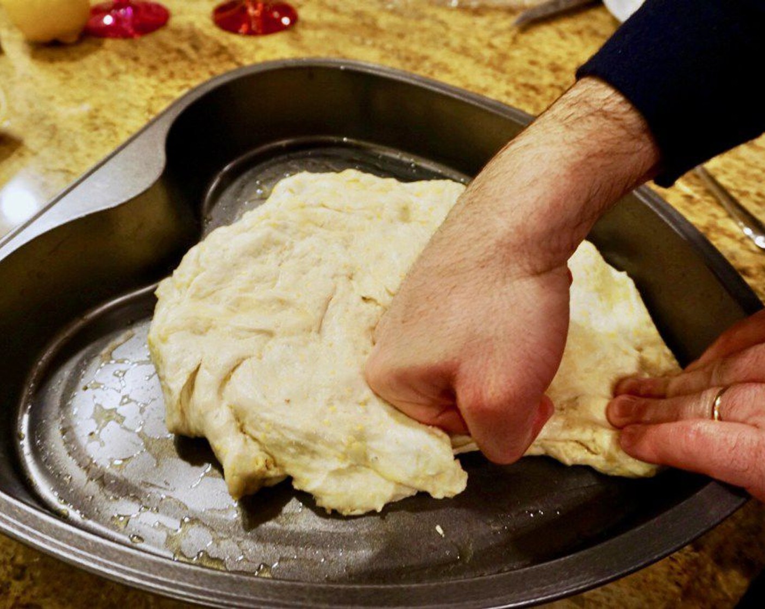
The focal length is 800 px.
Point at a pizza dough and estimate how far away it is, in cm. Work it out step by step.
Position in the image: (313, 346)
Edges: (153, 327), (673, 365)
Span in pixels = sqrt((673 - 153)^2 + (365 - 327)^2) = 521 px
Actual span: about 26.0 cm
Distance from the camera = focal length * actual span / span in pixels = 800 * 26.0 / 521 = 39.9 cm
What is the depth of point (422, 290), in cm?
34.1
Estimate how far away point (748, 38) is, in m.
0.323
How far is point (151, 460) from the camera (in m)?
0.392
